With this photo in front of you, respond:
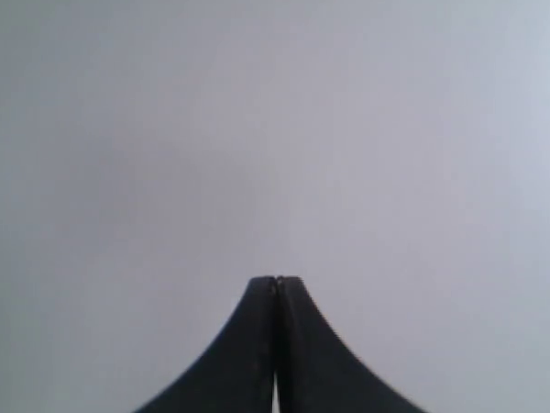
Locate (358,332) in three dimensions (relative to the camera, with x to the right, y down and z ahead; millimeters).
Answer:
(66, 99, 362)

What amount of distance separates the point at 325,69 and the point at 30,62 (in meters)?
0.24

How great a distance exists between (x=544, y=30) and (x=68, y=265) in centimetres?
42.6

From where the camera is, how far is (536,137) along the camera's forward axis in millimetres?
361

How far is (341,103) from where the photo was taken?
363 millimetres

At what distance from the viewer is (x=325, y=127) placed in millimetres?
363

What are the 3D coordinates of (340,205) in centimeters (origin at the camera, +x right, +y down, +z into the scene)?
(5.3, -0.1, 36.2)

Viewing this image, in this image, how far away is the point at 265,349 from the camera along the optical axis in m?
0.09

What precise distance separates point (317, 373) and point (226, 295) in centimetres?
29.4

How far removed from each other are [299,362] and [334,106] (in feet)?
1.01

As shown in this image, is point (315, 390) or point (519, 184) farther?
point (519, 184)

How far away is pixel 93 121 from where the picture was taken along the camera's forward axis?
365 millimetres

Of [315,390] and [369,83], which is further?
[369,83]

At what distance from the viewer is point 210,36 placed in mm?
365

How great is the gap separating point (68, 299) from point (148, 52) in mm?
208

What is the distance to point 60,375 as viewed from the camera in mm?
364

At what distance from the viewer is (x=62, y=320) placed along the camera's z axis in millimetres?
364

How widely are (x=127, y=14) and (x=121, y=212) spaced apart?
6.36 inches

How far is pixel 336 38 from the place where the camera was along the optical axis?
364 mm

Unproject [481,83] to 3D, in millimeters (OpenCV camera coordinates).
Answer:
(166, -99, 362)

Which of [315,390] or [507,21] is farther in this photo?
[507,21]
